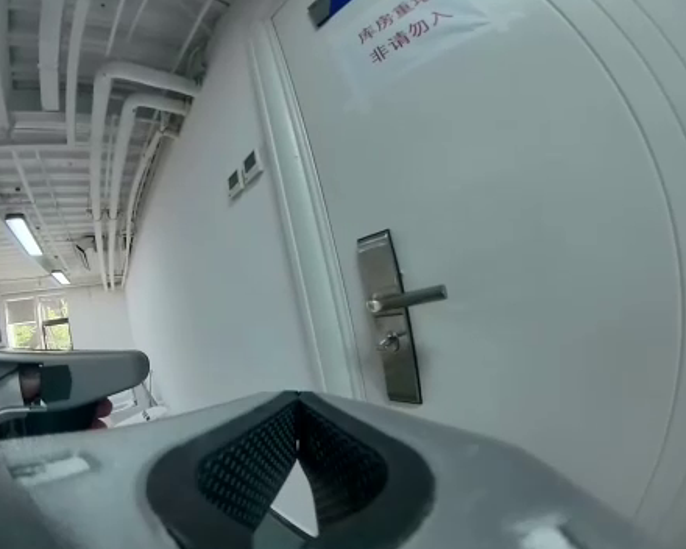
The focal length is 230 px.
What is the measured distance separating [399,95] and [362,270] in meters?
0.342

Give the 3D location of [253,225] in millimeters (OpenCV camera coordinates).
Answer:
(-268, -151, 669)

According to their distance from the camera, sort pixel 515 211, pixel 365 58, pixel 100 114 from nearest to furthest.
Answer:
1. pixel 515 211
2. pixel 365 58
3. pixel 100 114

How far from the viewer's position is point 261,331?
690 mm

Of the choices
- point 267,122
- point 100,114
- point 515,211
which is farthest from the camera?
point 100,114

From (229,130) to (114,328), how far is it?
5.576m

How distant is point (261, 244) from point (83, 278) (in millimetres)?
5541

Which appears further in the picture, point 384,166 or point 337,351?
point 337,351

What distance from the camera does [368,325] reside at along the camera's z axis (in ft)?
1.544

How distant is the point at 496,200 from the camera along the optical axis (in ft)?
1.058

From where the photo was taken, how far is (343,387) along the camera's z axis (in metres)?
0.502

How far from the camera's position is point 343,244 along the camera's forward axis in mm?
492

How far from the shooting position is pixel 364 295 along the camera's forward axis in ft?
1.552

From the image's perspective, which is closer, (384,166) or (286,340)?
(384,166)

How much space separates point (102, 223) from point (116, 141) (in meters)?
1.351

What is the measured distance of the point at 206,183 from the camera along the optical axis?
2.804 feet

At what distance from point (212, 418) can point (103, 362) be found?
126mm

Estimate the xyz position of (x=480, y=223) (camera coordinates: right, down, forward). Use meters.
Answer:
(0.211, -0.075, 0.340)

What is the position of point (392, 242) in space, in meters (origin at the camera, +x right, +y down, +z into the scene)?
(0.089, -0.057, 0.427)

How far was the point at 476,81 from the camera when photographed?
11.94 inches

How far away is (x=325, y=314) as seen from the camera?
517 millimetres

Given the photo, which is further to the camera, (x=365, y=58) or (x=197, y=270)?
(x=197, y=270)

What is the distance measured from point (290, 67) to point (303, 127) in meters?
0.221
